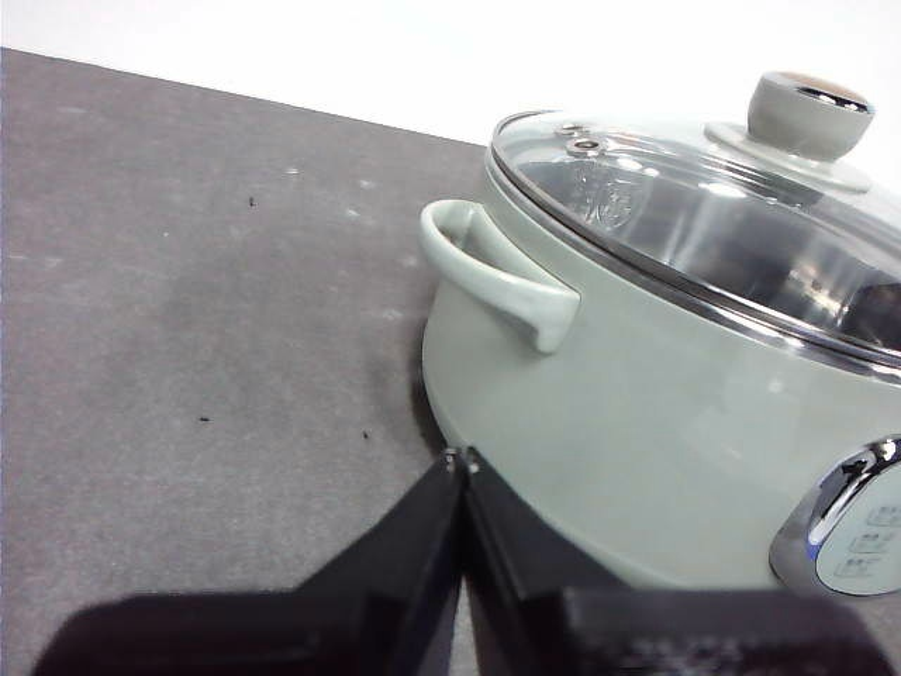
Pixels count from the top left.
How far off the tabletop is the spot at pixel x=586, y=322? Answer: ~4.6 in
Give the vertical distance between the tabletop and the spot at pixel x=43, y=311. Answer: ~0.0 in
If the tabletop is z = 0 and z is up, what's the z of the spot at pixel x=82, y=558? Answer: ~0.0 in
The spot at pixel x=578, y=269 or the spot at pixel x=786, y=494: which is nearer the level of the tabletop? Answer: the spot at pixel x=786, y=494
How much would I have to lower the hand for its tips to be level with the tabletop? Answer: ~4.7 in
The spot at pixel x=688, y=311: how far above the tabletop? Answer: ~5.3 in
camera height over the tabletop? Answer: ~8.4 in
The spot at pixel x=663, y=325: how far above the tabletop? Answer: ~5.0 in
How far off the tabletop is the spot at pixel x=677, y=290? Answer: ~5.5 in
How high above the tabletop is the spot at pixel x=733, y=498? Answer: ~3.3 in
